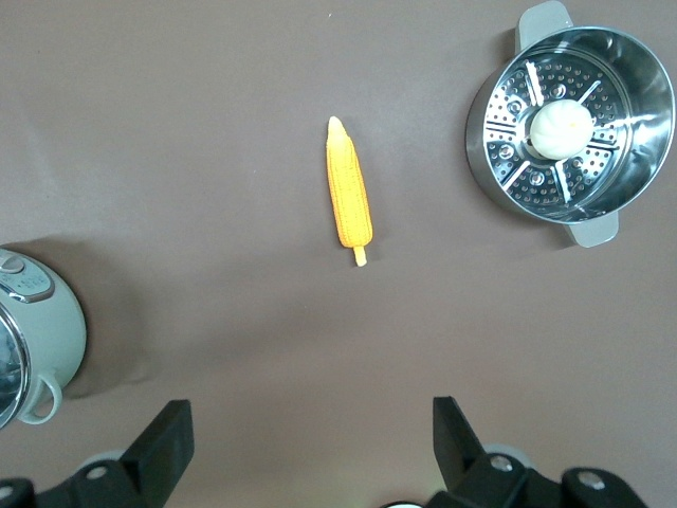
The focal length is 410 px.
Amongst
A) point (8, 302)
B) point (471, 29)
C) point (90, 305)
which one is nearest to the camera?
point (8, 302)

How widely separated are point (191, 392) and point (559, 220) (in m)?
0.60

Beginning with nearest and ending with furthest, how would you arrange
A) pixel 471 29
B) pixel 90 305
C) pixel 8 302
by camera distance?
pixel 8 302 → pixel 471 29 → pixel 90 305

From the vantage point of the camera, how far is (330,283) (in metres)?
0.62

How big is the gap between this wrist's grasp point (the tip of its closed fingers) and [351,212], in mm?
415

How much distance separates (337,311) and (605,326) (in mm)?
417

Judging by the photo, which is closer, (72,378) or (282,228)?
(282,228)

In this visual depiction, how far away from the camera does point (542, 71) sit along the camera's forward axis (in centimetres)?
56.6

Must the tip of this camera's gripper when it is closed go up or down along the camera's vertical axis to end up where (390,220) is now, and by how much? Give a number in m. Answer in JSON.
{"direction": "up", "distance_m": 0.111}

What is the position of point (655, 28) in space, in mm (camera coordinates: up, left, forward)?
(311, -429, 555)

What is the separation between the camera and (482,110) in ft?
1.70

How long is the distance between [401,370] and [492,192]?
30.4 cm

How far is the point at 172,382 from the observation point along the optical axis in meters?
0.65

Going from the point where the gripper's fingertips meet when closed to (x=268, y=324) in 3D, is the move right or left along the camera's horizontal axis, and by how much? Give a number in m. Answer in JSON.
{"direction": "left", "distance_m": 0.102}

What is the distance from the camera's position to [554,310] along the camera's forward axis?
627 mm

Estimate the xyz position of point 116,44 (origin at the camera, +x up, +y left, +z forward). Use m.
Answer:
(0.293, 0.311, 0.563)

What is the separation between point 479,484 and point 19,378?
60.6cm

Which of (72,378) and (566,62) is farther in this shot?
(72,378)

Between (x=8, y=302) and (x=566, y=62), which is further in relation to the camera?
(x=566, y=62)

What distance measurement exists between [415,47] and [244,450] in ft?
2.21

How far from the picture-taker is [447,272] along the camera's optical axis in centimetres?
61.8

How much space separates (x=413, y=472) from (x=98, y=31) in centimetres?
82.0

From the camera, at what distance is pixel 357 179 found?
1.835ft

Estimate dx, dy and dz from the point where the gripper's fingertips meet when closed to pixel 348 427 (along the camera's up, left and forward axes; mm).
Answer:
(-219, -23, 500)

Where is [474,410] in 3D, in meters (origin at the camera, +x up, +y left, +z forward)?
(-0.249, -0.215, 0.658)

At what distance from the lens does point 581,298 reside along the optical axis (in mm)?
624

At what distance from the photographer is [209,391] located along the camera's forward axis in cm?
65.4
